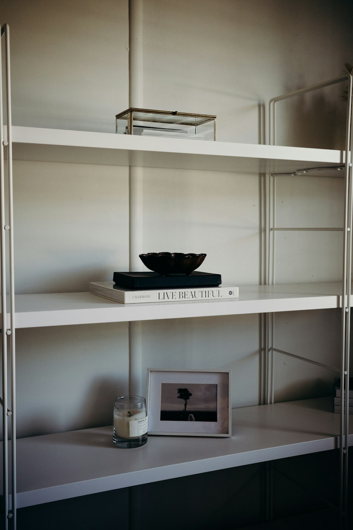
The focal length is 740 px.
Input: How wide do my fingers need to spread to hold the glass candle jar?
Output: About 8 centimetres, judging by the image.
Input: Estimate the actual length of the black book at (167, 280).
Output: Maybe 24 centimetres.
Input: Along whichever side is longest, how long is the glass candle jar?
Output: I'd guess 12 centimetres.
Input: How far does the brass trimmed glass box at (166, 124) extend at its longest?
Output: I'd put the brass trimmed glass box at (166, 124) at 22 centimetres.
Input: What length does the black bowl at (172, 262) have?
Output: 13 centimetres end to end.
